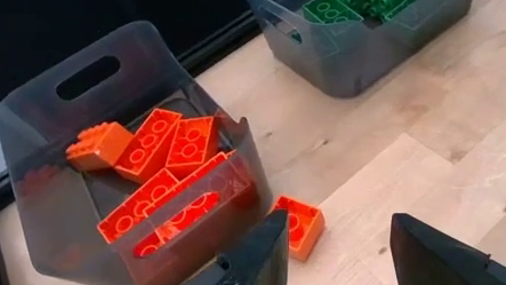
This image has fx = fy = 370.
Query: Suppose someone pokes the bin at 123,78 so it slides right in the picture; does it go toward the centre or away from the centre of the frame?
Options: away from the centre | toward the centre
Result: toward the centre
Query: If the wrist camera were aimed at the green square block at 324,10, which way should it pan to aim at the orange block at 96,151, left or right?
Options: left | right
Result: left
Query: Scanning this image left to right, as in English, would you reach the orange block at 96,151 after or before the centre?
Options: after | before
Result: before
